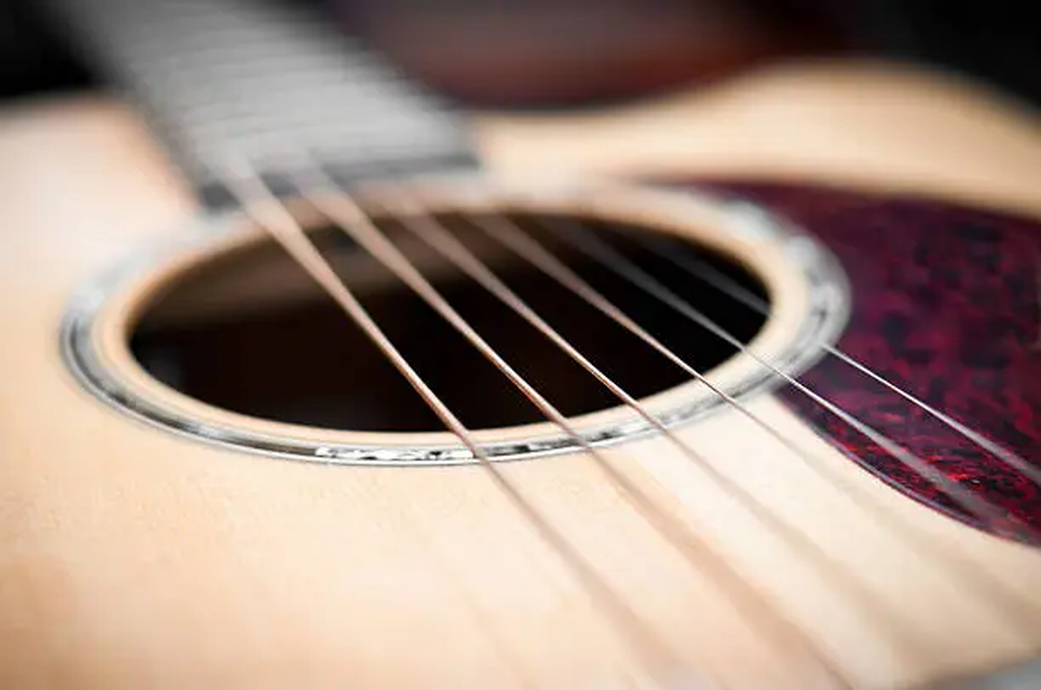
In the actual world, the point at (48, 147) is how far from the dark interior of sound hole located at (356, 388), in cm? Return JSON.
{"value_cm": 8.7}
Using depth, how far is the point at (747, 437) from the red pickguard located at (931, 342), in cm? Return JSON.
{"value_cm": 3.8}
Tell me the distance from the viewpoint to the point at (747, 437). (in cm) Return JSON.
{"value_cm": 22.9}
Which has more distance from the camera: the red pickguard located at (931, 342) or the dark interior of sound hole? Return JSON.
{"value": "dark interior of sound hole"}
Compute the depth of the point at (451, 73) in camera coordinates. (in cm) Return JSON.
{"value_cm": 38.7}
I need to know: is the point at (48, 147) nearer the camera than the point at (38, 391) is? Return JSON.
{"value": false}
Calculate the distance from the point at (38, 391) to the point at (451, 73). (in cm) Return JSON.
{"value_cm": 15.9}
